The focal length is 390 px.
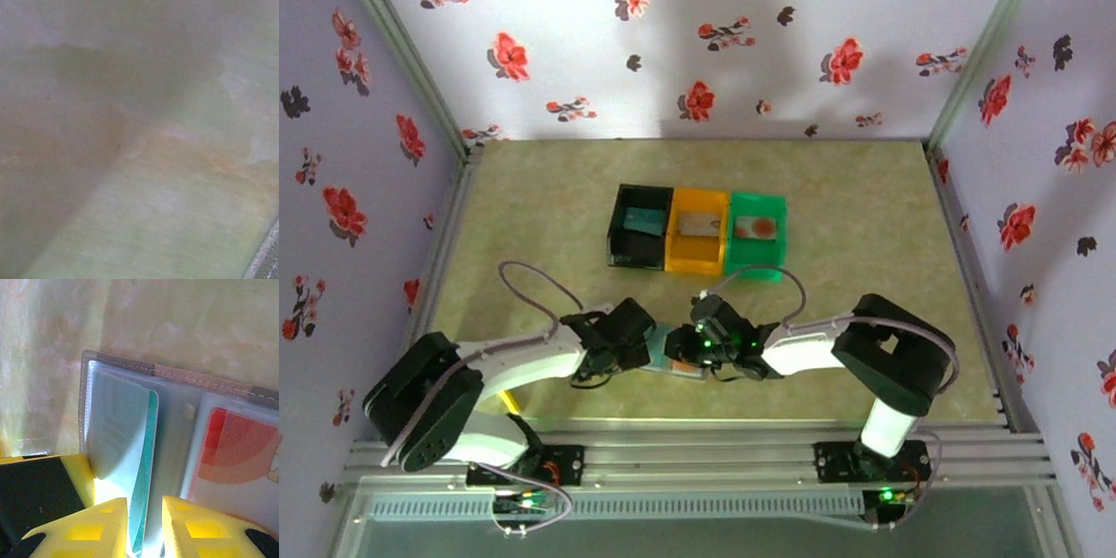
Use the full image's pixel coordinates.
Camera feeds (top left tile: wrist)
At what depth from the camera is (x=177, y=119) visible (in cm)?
8.5

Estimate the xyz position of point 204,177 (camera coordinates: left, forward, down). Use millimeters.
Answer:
(-14, 87, 8)

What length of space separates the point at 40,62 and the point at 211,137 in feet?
0.131

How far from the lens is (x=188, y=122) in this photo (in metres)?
0.085

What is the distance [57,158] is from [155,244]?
0.096ft

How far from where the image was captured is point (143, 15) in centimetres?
8.1

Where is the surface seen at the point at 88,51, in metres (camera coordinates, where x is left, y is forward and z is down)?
(0.011, 0.082, -0.018)

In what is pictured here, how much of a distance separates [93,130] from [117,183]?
13mm

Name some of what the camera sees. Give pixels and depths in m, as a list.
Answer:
- counter (69, 95): 0.083 m

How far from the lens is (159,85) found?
84mm

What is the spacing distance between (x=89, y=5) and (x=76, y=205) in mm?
43

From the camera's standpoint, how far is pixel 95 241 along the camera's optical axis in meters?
0.089

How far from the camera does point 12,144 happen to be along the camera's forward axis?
8.4 centimetres

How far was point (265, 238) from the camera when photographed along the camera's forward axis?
9.0 centimetres

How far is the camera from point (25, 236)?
0.088m
